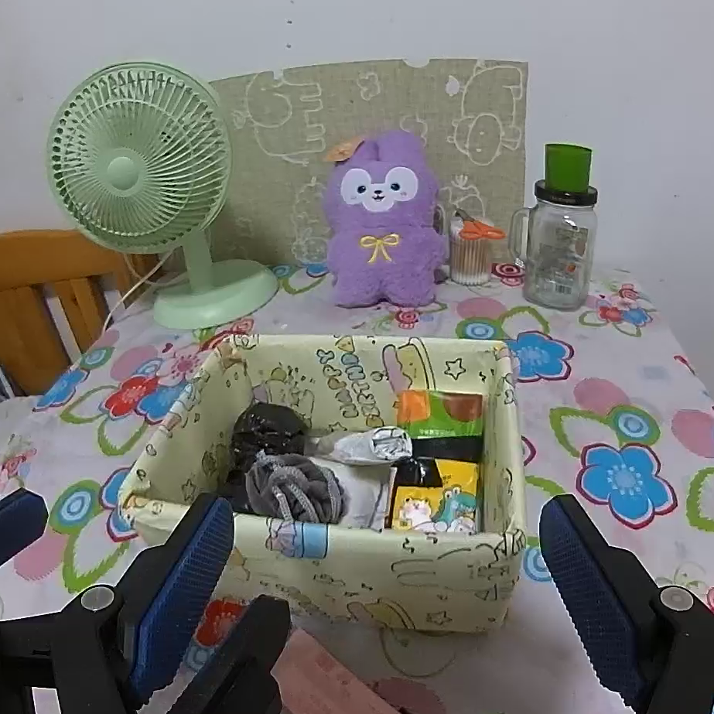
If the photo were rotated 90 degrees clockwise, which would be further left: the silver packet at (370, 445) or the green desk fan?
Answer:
The silver packet.
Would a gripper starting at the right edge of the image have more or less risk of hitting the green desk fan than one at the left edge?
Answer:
Less.
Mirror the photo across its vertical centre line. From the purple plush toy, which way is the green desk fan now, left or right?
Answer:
Right.
